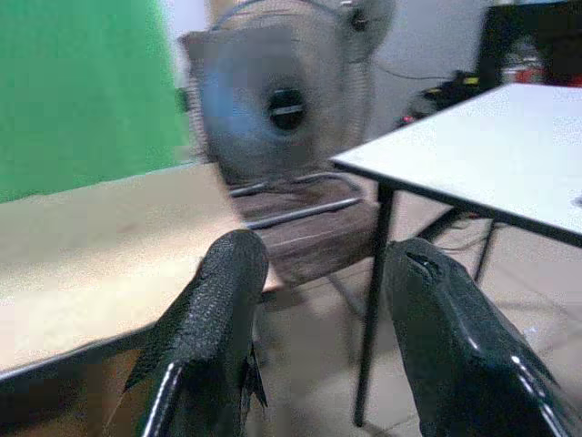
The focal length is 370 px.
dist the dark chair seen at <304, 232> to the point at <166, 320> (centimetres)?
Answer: About 77.2 centimetres.
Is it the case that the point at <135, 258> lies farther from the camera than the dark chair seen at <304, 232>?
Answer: No
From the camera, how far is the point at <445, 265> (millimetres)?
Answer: I'd say 77 millimetres.
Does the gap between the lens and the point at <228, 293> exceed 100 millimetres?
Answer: No
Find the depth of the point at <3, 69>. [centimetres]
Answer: About 41.9 centimetres from the camera.
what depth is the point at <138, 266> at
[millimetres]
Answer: It's 367 millimetres away.
